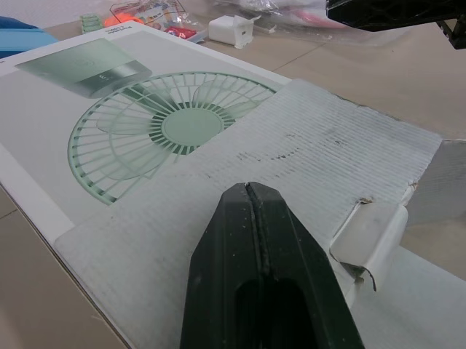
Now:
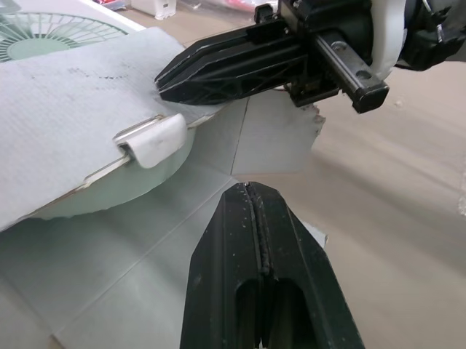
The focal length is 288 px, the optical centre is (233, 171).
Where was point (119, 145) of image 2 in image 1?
[348, 266]
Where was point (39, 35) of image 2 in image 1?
[184, 105]
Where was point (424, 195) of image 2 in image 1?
out of view
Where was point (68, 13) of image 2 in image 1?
[195, 69]
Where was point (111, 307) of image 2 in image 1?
out of view
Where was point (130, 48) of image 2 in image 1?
[284, 109]
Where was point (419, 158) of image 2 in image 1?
out of view
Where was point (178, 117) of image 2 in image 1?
[400, 213]
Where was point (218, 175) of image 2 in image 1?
hidden
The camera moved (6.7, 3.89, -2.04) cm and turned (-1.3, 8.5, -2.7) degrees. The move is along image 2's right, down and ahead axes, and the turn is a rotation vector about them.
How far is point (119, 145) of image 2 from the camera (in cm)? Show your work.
Same point in image 1: (348, 266)
Lens distortion: small
Without the rotation = (348, 266) rotated by (1.3, -8.5, 2.7) degrees = (296, 259)
Parallax in x = 296 - 119 = 177 px
Pixels from centre = 296 - 233 = 63 px
Depth = (focal length * move right - pixels from centre * move ahead) / parallax = (288 * 6.7 - 63 * (-2.04)) / 177 = (1929.6 - (-128.52)) / 177 = 2058.12 / 177 = 11.6 cm
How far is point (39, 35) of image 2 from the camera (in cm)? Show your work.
Same point in image 1: (184, 105)
Lens distortion: small
Without the rotation = (184, 105) rotated by (1.3, -8.5, 2.7) degrees = (142, 92)
Parallax in x = 142 - 39 = 103 px
Pixels from centre = 142 - 233 = -91 px
Depth = (focal length * move right - pixels from centre * move ahead) / parallax = (288 * 6.7 - (-91) * (-2.04)) / 103 = (1929.6 - 185.64) / 103 = 1743.96 / 103 = 16.9 cm
